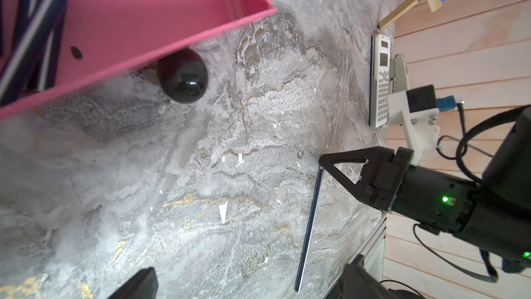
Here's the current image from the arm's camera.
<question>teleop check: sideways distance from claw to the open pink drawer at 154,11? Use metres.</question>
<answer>About 0.057 m to the left.</answer>
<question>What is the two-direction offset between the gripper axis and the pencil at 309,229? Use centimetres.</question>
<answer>It's 9.0 cm to the right and 12.7 cm down.</answer>
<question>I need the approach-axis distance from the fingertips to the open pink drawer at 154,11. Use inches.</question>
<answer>Close to 3.3 in.</answer>
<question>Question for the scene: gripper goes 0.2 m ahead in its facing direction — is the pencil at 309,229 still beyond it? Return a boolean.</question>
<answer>false</answer>
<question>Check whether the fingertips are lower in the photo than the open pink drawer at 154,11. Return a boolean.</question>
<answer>True.</answer>
